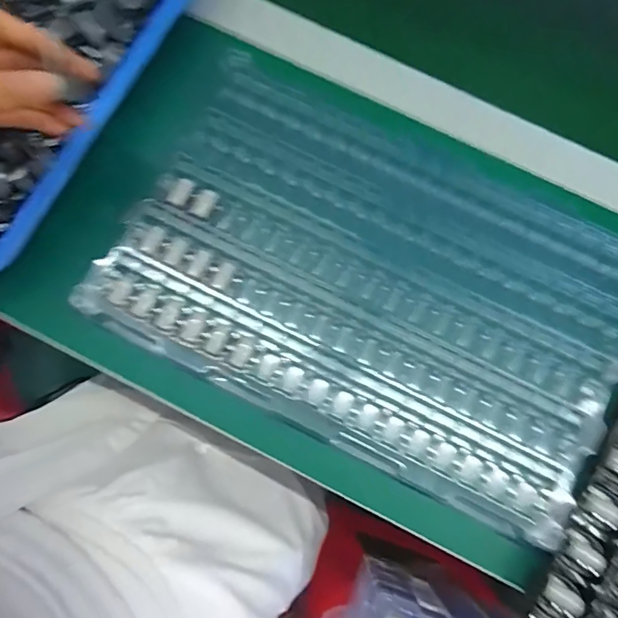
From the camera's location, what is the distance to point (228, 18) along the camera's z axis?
0.415 metres

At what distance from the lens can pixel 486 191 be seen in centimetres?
35.7

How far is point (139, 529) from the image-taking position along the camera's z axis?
1.205ft

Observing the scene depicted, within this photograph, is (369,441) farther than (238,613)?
No

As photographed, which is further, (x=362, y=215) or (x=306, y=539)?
(x=306, y=539)

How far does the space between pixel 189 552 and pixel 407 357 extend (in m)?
0.253

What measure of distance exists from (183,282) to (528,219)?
0.868 feet

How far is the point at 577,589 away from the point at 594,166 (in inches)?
12.68

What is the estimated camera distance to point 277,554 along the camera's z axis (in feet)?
1.451

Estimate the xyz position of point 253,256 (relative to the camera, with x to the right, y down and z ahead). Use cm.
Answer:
(-4.0, -3.7, 34.9)

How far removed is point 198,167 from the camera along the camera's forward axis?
368mm

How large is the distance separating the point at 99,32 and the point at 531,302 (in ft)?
1.248

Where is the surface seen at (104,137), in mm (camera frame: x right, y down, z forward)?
(-154, -129, 373)

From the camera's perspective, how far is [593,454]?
0.297 metres

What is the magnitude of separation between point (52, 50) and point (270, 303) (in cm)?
19.7

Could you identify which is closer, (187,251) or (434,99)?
(187,251)

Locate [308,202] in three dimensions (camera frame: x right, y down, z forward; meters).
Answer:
(0.001, -0.081, 0.365)

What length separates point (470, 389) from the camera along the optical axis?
1.041 feet

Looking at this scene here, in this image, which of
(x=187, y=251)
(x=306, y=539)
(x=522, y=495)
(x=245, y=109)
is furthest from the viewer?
(x=306, y=539)

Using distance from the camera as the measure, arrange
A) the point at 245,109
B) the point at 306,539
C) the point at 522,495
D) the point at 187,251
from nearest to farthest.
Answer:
the point at 522,495 < the point at 187,251 < the point at 245,109 < the point at 306,539

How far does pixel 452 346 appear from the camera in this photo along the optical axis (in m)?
0.326

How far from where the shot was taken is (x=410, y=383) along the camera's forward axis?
0.317 m

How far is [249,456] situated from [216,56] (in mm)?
370
